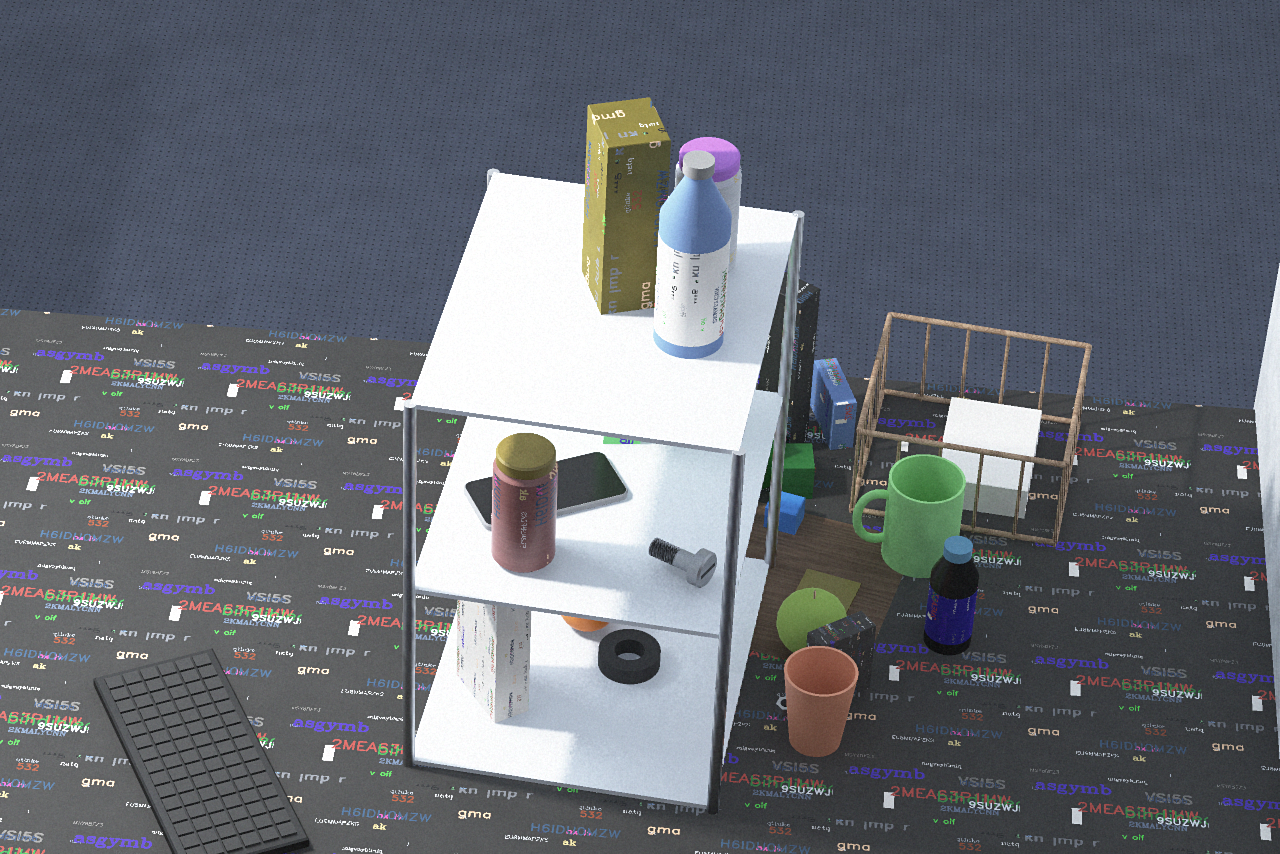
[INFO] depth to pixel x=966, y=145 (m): 6.24
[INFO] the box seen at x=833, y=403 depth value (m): 4.35
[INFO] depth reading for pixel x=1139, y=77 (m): 6.41
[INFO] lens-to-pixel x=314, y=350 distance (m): 4.50
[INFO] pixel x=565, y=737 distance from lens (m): 4.00
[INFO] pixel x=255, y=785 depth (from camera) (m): 3.92
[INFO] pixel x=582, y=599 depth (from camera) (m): 3.82
